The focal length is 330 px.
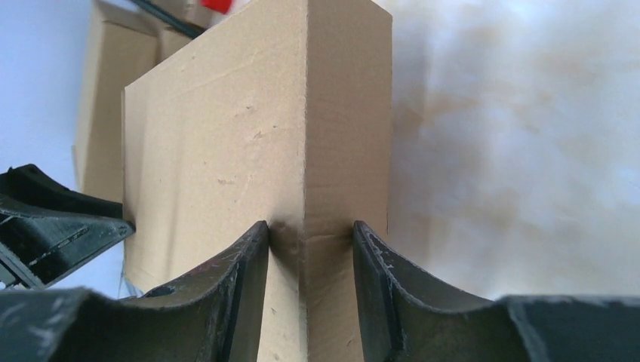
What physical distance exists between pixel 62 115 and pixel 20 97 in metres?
0.060

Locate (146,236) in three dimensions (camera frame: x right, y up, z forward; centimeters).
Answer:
(-14.5, -4.4, 26.9)

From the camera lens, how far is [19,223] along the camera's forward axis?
263 millimetres

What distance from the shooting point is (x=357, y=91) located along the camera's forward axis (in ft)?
0.484

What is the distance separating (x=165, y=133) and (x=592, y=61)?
0.258 meters

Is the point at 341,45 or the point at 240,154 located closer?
the point at 341,45

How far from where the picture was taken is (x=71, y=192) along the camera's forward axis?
0.313 m

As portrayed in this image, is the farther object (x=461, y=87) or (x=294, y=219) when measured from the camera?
(x=461, y=87)

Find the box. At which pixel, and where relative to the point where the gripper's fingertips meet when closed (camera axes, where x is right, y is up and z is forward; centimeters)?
[250,136], offset (-3.0, 4.3, 0.9)

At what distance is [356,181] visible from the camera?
148 millimetres

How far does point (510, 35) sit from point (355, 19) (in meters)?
0.095

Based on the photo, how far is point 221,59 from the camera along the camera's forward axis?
178mm

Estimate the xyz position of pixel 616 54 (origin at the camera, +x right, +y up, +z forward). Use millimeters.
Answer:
(133, 58, 145)

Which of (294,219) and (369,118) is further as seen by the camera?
(369,118)

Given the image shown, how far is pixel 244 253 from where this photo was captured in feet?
0.334

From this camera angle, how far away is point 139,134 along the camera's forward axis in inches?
11.20

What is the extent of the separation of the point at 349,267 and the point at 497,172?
0.333ft

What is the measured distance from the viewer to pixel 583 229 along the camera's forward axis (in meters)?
0.150
